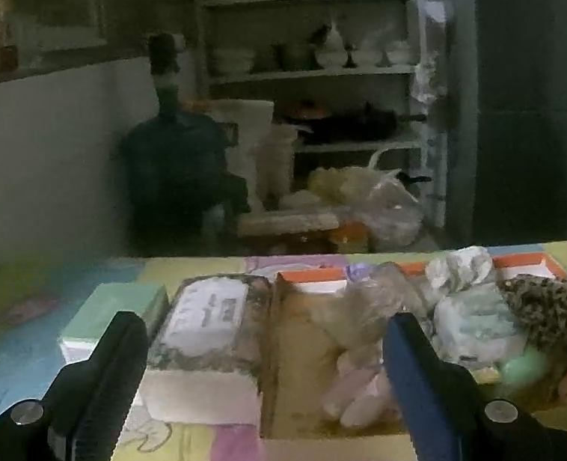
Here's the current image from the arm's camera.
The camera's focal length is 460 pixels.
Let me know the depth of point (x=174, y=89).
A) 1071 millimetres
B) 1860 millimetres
A)
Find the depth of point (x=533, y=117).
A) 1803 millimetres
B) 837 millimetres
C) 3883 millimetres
A)
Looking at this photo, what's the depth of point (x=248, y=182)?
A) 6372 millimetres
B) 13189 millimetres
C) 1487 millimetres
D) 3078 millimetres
C)
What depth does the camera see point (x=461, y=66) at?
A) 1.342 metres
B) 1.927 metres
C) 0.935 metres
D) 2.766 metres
B)
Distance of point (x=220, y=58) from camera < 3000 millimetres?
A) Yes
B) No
A)
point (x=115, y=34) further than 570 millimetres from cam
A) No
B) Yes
B)
